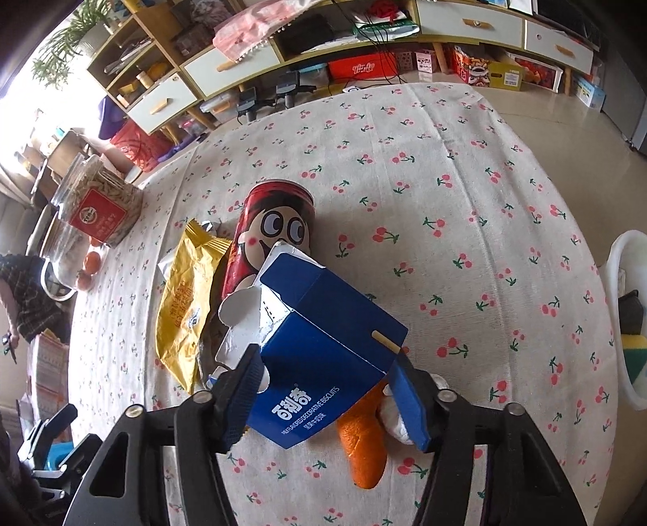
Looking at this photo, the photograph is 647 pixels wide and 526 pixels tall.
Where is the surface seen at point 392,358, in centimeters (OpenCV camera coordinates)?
(2.8, 3.0, 9.7)

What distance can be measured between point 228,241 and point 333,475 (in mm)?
169

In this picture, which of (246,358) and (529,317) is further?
(529,317)

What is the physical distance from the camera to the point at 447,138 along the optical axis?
176 mm

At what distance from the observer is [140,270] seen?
0.780ft

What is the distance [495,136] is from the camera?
0.558ft

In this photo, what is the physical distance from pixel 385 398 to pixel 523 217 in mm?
162

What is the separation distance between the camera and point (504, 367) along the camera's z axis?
0.11 m

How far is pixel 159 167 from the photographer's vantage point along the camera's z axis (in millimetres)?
1049

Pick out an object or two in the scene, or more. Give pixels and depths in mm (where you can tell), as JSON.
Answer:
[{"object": "red can", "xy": [271, 227], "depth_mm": 137}, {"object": "white bin", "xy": [631, 320]}, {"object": "yellow wrapper", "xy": [186, 300], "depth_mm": 171}, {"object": "cherry-print tablecloth", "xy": [465, 202], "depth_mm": 154}, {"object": "torn-open blue biscuit box", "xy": [324, 348], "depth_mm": 96}]

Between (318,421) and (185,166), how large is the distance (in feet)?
1.14

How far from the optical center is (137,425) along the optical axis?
0.05 metres

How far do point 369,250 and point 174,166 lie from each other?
0.33 m

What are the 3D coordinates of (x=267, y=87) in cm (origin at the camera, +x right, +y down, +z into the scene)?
(-24.4, -83.0, 78.5)

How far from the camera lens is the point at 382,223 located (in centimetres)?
16.9

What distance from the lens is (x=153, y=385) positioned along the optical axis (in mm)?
180

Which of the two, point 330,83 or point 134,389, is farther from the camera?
point 330,83

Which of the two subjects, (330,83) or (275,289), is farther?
(330,83)
